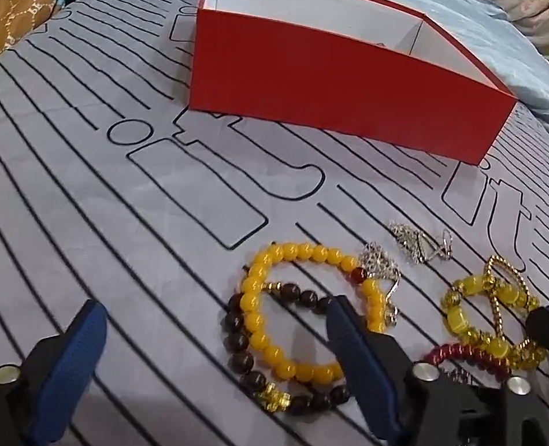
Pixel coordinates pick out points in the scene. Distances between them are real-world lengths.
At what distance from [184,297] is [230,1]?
305 millimetres

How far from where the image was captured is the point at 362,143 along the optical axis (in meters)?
0.226

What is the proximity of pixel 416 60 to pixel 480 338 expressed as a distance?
0.154 m

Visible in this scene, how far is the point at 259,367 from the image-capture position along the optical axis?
0.125m

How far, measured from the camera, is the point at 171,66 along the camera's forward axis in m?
0.238

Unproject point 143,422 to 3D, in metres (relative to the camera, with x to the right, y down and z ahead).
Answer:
(-0.041, 0.068, 0.101)

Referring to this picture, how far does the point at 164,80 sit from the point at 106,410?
0.207 meters

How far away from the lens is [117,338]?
116mm

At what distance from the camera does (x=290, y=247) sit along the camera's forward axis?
0.154m

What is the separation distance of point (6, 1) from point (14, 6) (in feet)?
0.076

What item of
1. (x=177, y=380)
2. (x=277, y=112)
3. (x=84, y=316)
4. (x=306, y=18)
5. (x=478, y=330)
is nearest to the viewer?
(x=84, y=316)

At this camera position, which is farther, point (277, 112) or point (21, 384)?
point (277, 112)

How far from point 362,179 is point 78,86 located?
0.632 ft

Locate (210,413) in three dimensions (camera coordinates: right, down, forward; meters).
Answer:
(-0.020, 0.066, 0.109)

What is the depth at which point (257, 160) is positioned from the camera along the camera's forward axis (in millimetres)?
192

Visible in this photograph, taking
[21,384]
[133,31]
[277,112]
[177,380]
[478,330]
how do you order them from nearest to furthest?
[21,384] → [177,380] → [478,330] → [277,112] → [133,31]

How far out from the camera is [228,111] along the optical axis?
21.1 cm

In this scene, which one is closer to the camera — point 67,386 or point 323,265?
point 67,386

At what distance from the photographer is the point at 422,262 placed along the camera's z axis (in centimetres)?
17.6

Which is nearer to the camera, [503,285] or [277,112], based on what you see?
[503,285]

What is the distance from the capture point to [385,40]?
1.129ft

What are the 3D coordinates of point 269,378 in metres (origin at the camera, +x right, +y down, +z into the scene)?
(0.000, 0.057, 0.123)
